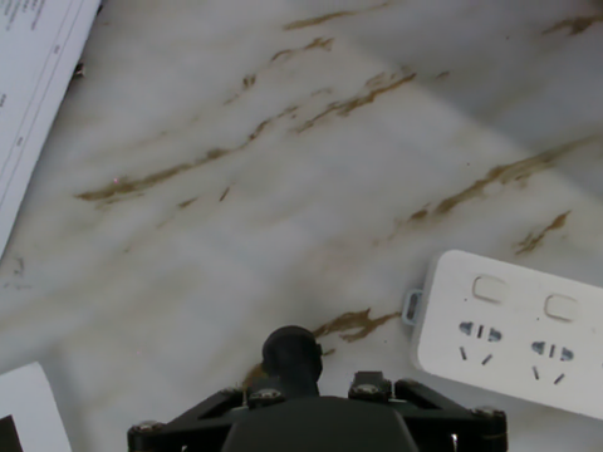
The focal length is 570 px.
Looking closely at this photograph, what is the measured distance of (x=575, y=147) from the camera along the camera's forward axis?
365mm

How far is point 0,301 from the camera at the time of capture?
35.1 cm

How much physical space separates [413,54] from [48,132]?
23.9 centimetres

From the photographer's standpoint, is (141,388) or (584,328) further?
(141,388)

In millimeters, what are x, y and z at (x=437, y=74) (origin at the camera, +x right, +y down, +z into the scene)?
(90, -100, 375)

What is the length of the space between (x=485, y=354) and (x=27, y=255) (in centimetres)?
28.1

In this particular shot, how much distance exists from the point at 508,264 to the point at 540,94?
0.408 feet

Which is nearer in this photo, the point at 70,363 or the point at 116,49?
the point at 70,363

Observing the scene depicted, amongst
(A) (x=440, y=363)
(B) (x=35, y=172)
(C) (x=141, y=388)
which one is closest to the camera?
(A) (x=440, y=363)

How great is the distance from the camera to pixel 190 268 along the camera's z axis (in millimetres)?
354

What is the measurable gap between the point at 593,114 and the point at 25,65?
0.37 meters

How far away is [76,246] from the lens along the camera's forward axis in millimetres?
357

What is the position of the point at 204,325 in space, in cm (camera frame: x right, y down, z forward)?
(-5.9, 6.1, 34.8)

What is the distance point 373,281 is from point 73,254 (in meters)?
0.19

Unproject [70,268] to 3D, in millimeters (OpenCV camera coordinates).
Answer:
(-141, 26, 355)

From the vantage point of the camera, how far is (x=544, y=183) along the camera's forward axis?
0.36m

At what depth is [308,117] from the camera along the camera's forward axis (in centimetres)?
37.0

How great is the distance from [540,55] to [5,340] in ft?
1.26

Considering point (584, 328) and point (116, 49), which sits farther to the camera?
point (116, 49)

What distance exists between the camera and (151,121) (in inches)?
14.58

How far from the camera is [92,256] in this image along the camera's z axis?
35.6 cm

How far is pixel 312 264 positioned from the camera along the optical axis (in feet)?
1.16

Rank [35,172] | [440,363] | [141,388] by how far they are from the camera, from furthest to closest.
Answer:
[35,172]
[141,388]
[440,363]
